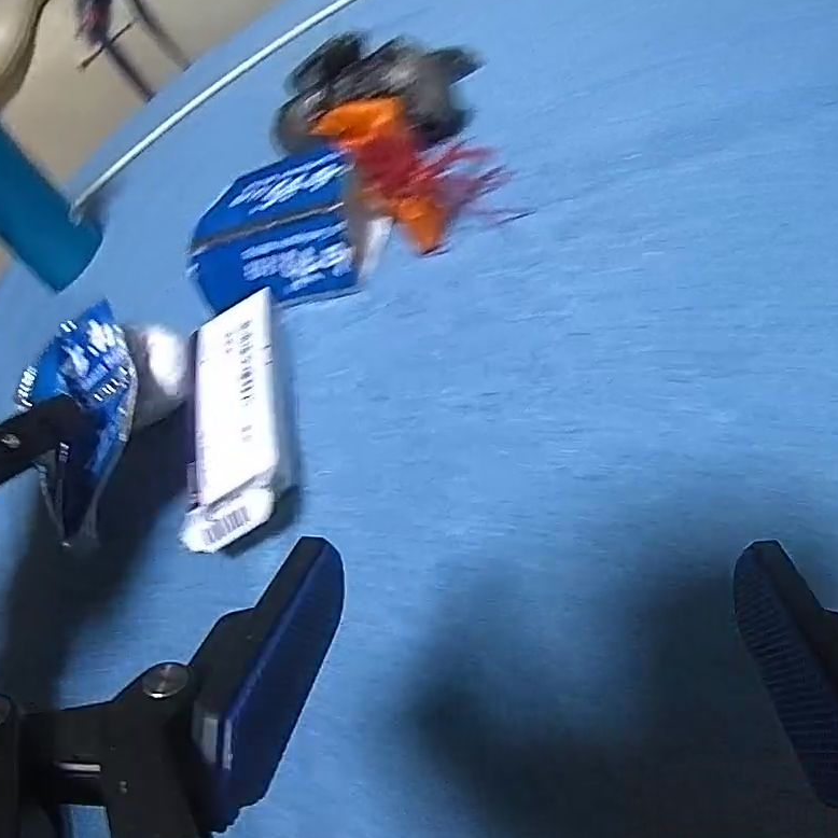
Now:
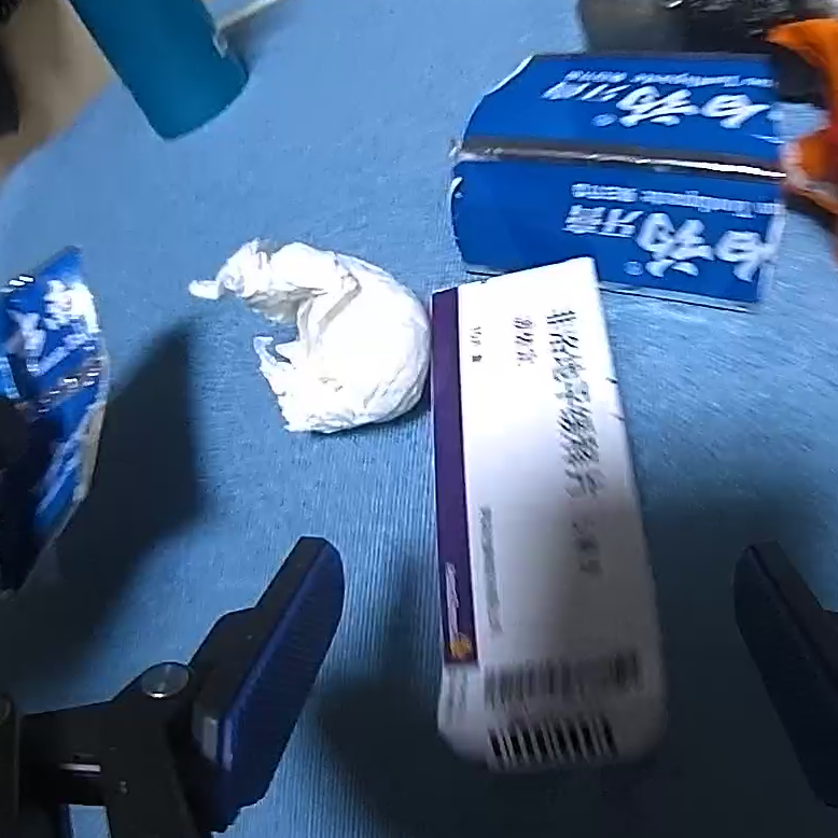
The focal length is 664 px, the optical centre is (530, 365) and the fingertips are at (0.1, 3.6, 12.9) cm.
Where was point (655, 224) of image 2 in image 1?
[289, 257]
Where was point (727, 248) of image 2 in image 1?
[324, 259]
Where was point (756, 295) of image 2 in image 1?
[357, 280]
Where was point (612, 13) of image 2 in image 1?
[288, 131]
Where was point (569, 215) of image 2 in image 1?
[249, 268]
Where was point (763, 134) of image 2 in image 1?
[333, 184]
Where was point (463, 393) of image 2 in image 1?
[199, 378]
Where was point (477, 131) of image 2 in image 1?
[198, 237]
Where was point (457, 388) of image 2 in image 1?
[196, 376]
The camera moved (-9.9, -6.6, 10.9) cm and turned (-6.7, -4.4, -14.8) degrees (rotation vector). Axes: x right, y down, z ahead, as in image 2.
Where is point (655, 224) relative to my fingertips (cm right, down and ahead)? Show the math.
Match in image 1: (289, 257)
Lens distortion: too large to triangulate
Depth ≈ 16.7 cm
Right of the camera ≈ 3.2 cm
Down from the camera ≈ -3.7 cm
From the fingertips = (right, down, depth) − fingertips = (3.2, -3.7, 16.7) − (0.1, 3.6, 12.9) = (3.1, -7.3, 3.8) cm
If I closed now, would that point be between the fingertips? no
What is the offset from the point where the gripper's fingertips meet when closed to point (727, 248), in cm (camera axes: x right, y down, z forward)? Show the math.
Match in image 1: (324, 259)
Lens distortion: small
Without the rotation = (324, 259) rotated by (6.7, 4.4, 14.8) degrees = (417, 137)
Parallax in x = 417 − 727 = -310 px
Pixels from centre = 417 − 530 = -113 px
Depth = (focal length × move right − pixels from centre × move ahead) ÷ parallax = (664 × (-9.9) − (-113) × 10.9) ÷ (-310) = (-6573.6 − (-1231.7)) ÷ (-310) = -5341.9 ÷ (-310) = 17.2 cm
Right of the camera ≈ 5.3 cm
Down from the camera ≈ -3.2 cm
From the fingertips = (right, down, depth) − fingertips = (5.3, -3.2, 17.2) − (0.1, 3.6, 12.9) = (5.2, -6.8, 4.3) cm
If I closed now, would that point be between the fingertips? no
